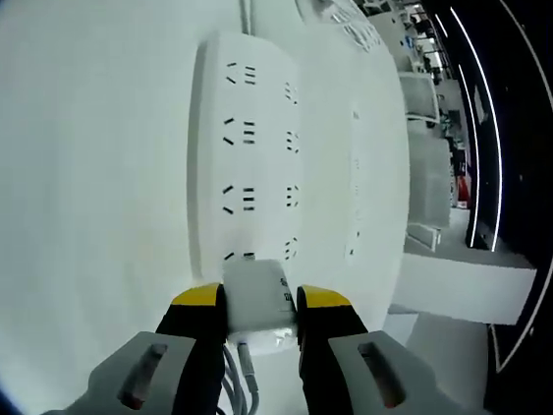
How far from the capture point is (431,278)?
1722 millimetres

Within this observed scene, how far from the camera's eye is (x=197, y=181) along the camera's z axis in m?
0.132

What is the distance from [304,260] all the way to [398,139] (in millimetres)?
553

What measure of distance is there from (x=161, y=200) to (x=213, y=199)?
3.6 centimetres

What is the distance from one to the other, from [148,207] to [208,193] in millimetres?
42

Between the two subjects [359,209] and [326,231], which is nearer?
[326,231]

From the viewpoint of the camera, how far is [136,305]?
112 millimetres

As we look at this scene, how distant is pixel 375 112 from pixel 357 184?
0.659 feet

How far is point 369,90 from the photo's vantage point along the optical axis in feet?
1.196

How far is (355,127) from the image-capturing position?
306mm

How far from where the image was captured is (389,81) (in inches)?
20.26

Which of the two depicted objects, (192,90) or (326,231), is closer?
(192,90)

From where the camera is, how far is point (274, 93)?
0.468 ft

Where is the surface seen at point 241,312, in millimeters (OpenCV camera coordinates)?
(-16, 49, 88)

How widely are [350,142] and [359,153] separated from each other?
0.126 ft

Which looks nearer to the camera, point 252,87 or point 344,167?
point 252,87

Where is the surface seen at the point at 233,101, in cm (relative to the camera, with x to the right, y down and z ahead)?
(-2.8, -7.1, 12.4)

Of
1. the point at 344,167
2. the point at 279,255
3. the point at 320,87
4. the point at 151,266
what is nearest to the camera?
the point at 151,266

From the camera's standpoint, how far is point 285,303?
0.094 meters

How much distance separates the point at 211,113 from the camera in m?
0.121

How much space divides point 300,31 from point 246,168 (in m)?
0.218

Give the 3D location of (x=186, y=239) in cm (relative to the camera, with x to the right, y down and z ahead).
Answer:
(-6.4, 2.3, 13.7)

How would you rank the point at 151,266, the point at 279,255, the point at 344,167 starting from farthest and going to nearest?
the point at 344,167 > the point at 279,255 > the point at 151,266
